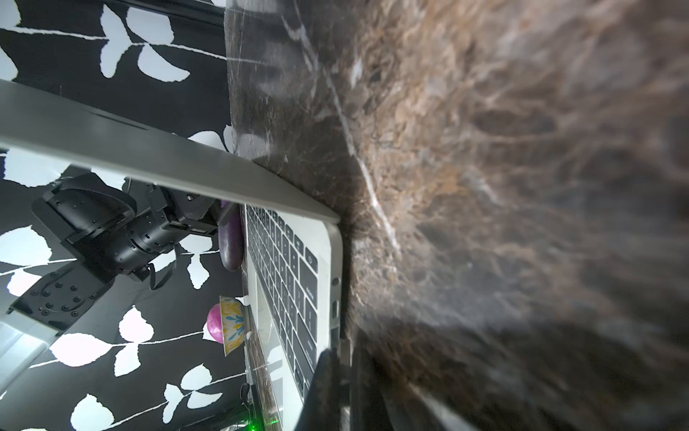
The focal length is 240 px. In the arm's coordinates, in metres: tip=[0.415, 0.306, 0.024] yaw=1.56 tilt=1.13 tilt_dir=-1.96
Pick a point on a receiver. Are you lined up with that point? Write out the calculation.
Receiver: at (345, 346)
Going straight down, the gripper lands at: (363, 352)
Gap right in the picture ≈ -0.014 m
Gap up in the picture ≈ -0.005 m (measured parallel to the ground, though from here the point appears above the landing spot)
Picture right, in the arm's axes = (cos(yaw), sin(yaw)) = (cos(1.56), sin(1.56)) = (0.011, 1.000)
Picture up, in the arm's axes = (-sin(yaw), cos(yaw)) = (-1.000, 0.011)
Move = gap right · picture right + gap up · picture up = -0.014 · (0.011, 1.000) + (-0.005) · (-1.000, 0.011) = (0.005, -0.014) m
New position = tip + move = (0.415, 0.306) + (0.005, -0.014) = (0.420, 0.292) m
Distance to move = √(0.005² + (-0.014)²) = 0.015 m
Lined up (within 0.02 m)? 0.015 < 0.02, so yes
